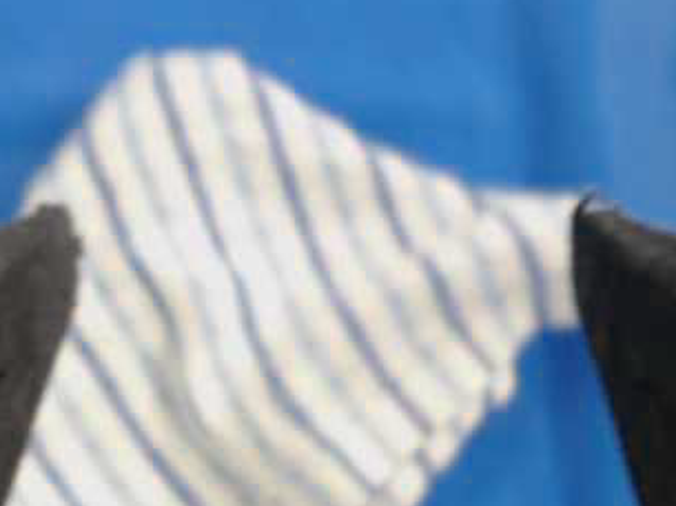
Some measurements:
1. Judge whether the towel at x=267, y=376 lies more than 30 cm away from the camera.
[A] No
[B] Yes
[B] Yes
